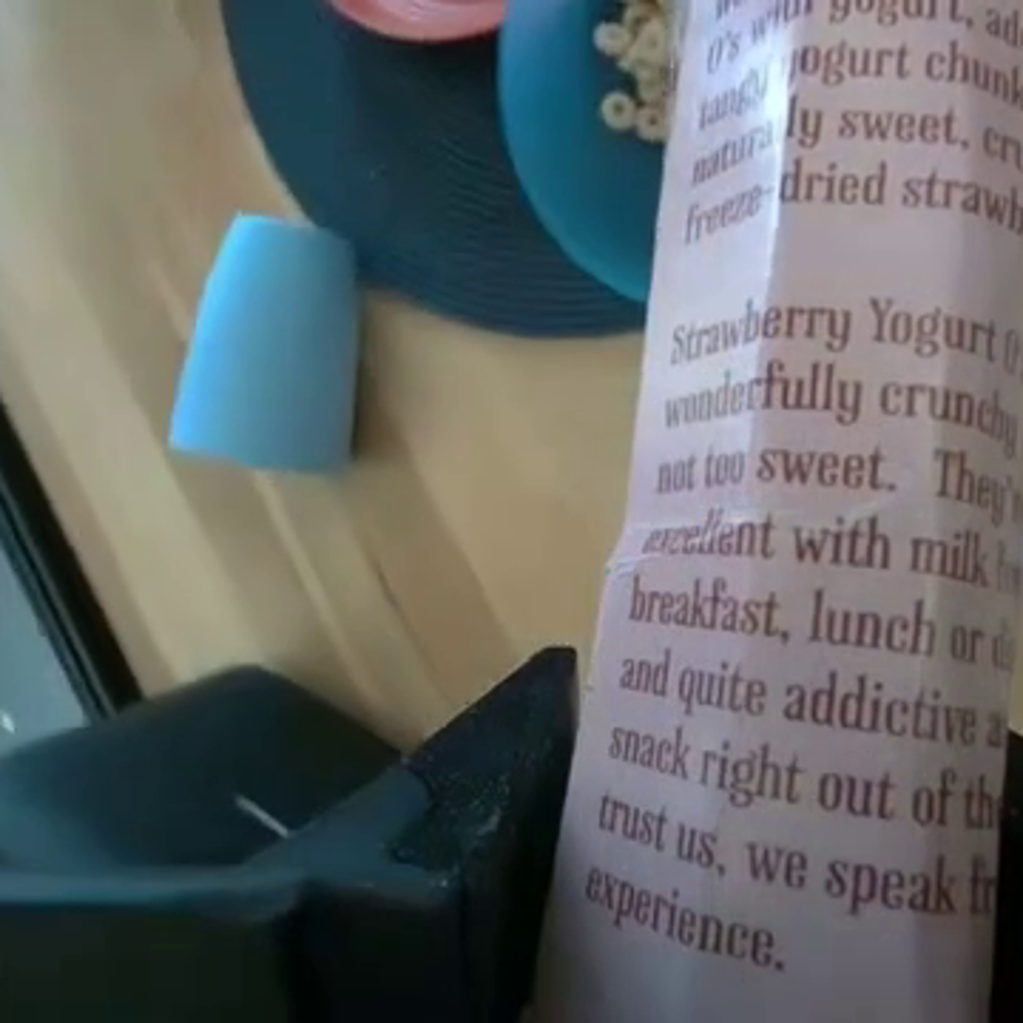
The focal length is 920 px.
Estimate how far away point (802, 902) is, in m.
0.062
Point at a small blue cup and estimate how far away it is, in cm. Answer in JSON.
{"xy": [268, 387], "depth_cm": 38.4}
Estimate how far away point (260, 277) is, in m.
0.383
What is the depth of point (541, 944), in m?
0.078
